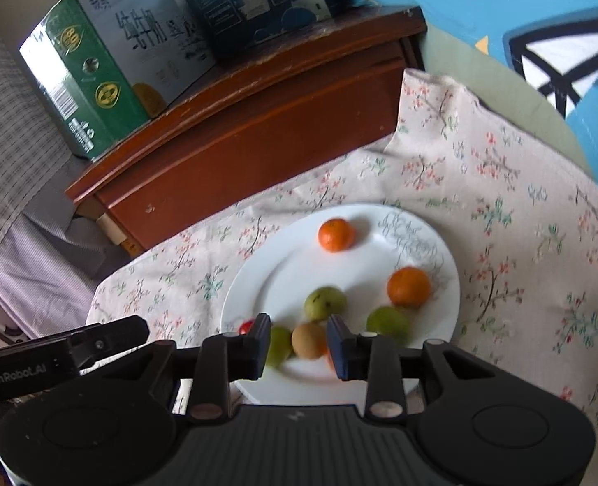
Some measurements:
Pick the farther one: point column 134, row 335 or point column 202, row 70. point column 202, row 70
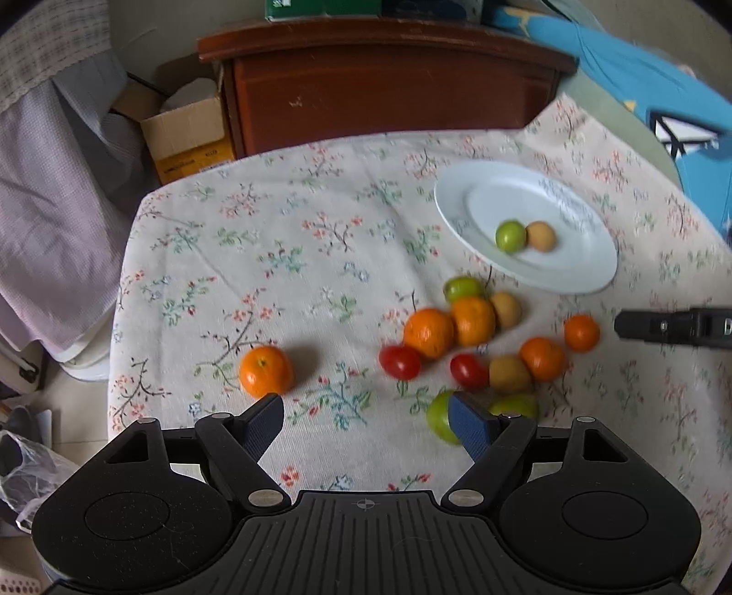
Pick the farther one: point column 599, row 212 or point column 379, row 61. point column 599, row 212
